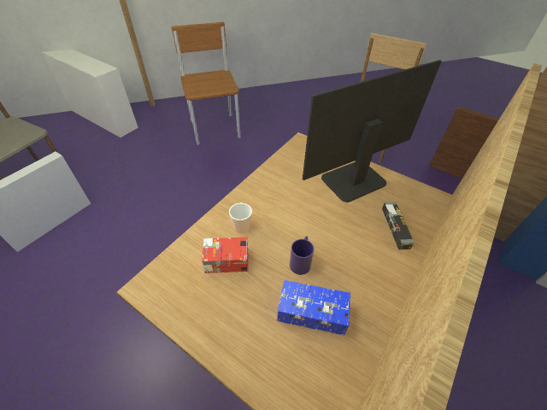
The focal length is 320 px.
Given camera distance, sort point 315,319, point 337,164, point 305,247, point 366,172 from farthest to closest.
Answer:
point 366,172
point 337,164
point 305,247
point 315,319

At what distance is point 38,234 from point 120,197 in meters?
0.557

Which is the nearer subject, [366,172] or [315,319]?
[315,319]

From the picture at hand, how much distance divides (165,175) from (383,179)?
185.9 cm

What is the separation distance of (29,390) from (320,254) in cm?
159.0

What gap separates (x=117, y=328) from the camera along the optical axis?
172.6 centimetres

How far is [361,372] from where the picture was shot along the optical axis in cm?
78.9

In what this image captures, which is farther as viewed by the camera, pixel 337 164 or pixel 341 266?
pixel 337 164

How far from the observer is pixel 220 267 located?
952 millimetres

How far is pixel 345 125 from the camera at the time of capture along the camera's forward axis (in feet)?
3.309

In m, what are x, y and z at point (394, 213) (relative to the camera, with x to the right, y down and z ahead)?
(0.422, 0.028, 1.102)

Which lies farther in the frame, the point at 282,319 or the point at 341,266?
the point at 341,266

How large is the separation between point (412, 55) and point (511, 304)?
6.064ft

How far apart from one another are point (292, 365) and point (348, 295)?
22.8 cm

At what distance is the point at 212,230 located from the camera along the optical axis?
3.557 ft

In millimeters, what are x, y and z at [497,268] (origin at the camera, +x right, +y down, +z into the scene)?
(1436, 408, 2024)

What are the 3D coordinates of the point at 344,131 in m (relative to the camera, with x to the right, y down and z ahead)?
(0.231, -0.239, 1.023)

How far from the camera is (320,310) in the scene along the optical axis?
0.828m

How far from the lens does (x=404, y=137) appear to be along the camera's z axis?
1.233m

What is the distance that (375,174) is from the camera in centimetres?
127.7

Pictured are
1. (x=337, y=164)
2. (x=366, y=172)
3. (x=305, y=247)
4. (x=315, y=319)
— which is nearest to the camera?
(x=315, y=319)

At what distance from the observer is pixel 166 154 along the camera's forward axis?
275.1 centimetres

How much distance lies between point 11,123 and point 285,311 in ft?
8.172
